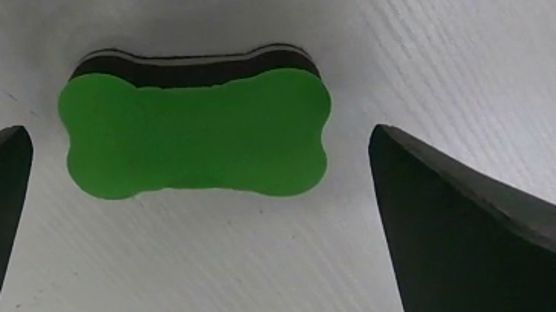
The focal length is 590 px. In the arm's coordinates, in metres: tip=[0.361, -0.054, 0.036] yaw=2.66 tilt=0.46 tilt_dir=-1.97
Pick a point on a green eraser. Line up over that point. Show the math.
Green eraser: pixel (234, 123)
Where the gripper would land: (200, 121)
Error right in the picture ≈ 0.009 m
Error up in the picture ≈ -0.001 m
Picture right, in the arm's axes = (cos(yaw), sin(yaw)) = (cos(2.66), sin(2.66)) = (-0.886, 0.463)
Picture up, in the arm's axes = (-sin(yaw), cos(yaw)) = (-0.463, -0.886)
Move = error right × picture right + error up × picture up = 0.009 × (-0.886, 0.463) + (-0.001) × (-0.463, -0.886) = (-0.008, 0.005) m
New position = tip + move = (0.361, -0.054) + (-0.008, 0.005) = (0.353, -0.049) m
Length of the move = √((-0.008)² + 0.005²) = 0.009 m
Lined up before the move (within 0.02 m)? 0.009 < 0.02, so yes
